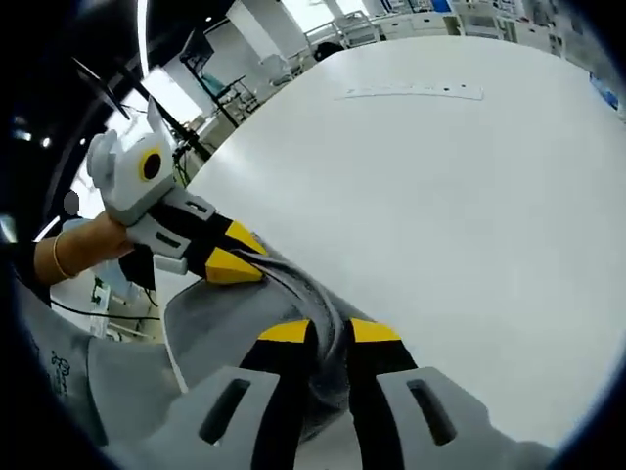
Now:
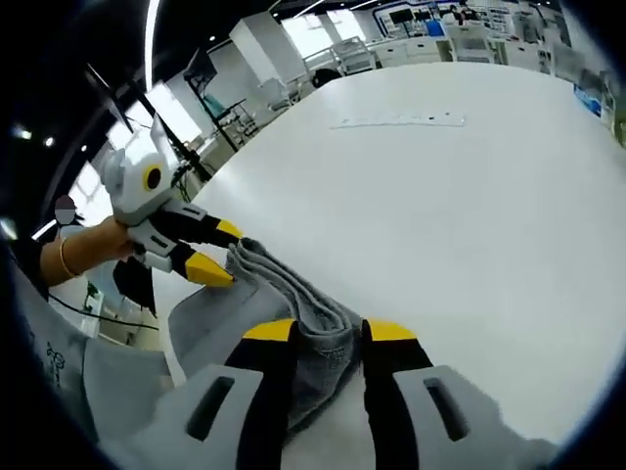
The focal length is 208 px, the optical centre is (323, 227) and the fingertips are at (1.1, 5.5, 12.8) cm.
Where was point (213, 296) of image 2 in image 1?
[212, 291]
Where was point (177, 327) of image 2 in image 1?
[173, 324]
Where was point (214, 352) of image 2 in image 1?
[216, 352]
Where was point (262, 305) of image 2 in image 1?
[268, 303]
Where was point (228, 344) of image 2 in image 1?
[232, 344]
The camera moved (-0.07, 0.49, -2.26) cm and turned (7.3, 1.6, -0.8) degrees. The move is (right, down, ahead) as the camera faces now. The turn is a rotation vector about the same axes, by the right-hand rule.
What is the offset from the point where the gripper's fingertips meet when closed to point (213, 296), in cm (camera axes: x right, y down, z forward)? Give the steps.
In image 1: (212, 291)
Lens distortion: too large to triangulate
Depth ~ 18.8 cm
Right of the camera ~ -11.6 cm
Down from the camera ~ 7.2 cm
From the fingertips = (right, down, depth) - fingertips = (-11.6, 7.2, 18.8) - (1.1, 5.5, 12.8) = (-12.7, 1.7, 6.0) cm
Between the fingers? no
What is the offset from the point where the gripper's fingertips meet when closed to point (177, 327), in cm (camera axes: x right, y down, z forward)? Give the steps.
In image 1: (173, 324)
Lens distortion: too large to triangulate
Depth ~ 16.9 cm
Right of the camera ~ -16.4 cm
Down from the camera ~ 11.2 cm
From the fingertips = (right, down, depth) - fingertips = (-16.4, 11.2, 16.9) - (1.1, 5.5, 12.8) = (-17.5, 5.7, 4.1) cm
Between the fingers? no
